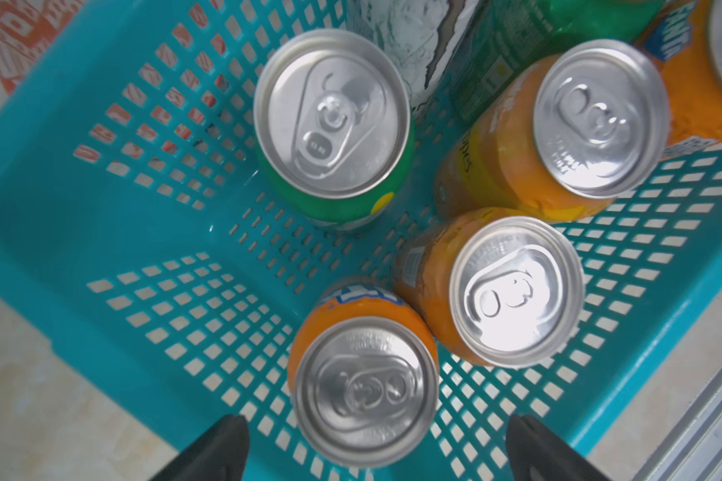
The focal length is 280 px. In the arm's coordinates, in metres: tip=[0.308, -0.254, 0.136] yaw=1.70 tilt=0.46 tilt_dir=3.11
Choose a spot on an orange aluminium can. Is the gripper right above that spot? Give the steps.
Orange aluminium can: pixel (367, 391)
Where the gripper would land: (366, 408)
Gap right in the image ≈ 0.000 m
Gap up in the image ≈ 0.006 m
Image right, in the arm's axes = (cos(yaw), sin(yaw)) = (cos(1.70), sin(1.70)) = (-0.129, 0.992)
Image up, in the arm's axes = (-sin(yaw), cos(yaw)) = (-0.992, -0.129)
Move = gap right × image right + gap up × image up = 0.000 × (-0.129, 0.992) + 0.006 × (-0.992, -0.129) = (-0.006, -0.001) m
Goal = tip + move = (0.308, -0.254) + (-0.006, -0.001) = (0.302, -0.255) m
Distance to move = √((-0.006)² + (-0.001)²) = 0.006 m
Lined up (within 0.02 m)? 0.006 < 0.02, so yes
